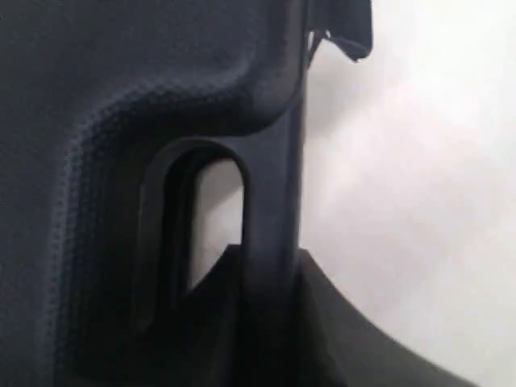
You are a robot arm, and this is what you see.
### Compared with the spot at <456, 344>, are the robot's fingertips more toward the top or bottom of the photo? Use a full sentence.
The robot's fingertips are closer to the top edge than the spot at <456, 344>.

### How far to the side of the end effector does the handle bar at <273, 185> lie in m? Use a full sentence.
The left/right gap between the gripper fingers and the handle bar at <273, 185> measures 0.002 metres right.

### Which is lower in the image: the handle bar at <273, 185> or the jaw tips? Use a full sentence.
In the image, the jaw tips appear lower than the handle bar at <273, 185>.

